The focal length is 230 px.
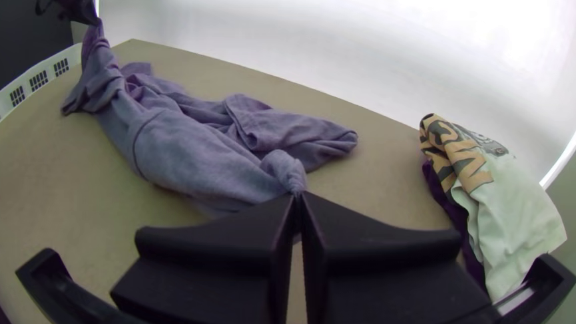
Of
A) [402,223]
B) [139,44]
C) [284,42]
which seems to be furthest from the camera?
[139,44]

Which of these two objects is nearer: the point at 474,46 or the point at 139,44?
the point at 474,46

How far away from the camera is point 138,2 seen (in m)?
0.511

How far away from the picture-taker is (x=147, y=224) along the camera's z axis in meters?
0.201

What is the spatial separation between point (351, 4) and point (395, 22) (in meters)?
0.096

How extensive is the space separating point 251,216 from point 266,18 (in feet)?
1.663

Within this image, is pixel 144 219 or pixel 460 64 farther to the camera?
pixel 460 64

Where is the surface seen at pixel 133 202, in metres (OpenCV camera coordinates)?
(-0.174, 0.050, 0.213)

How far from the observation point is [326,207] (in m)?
0.072

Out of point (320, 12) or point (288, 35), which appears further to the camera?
point (288, 35)

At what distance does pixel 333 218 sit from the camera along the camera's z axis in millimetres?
62

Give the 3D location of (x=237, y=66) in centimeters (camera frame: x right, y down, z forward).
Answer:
(-11.7, -21.4, 47.7)

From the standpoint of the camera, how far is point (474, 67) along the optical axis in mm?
329

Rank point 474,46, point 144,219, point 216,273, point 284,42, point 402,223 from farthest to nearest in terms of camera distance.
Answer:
point 284,42
point 474,46
point 402,223
point 144,219
point 216,273

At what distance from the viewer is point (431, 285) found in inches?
1.31

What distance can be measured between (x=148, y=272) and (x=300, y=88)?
0.441 m

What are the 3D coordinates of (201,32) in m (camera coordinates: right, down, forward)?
(-0.244, -0.346, 0.522)

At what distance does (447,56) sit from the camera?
344 mm

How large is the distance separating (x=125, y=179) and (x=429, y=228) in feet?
1.262

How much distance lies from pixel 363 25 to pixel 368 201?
0.345 m

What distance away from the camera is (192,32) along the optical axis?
0.531 m

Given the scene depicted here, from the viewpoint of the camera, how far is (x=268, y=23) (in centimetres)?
44.9

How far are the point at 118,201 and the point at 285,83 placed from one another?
1.217 feet
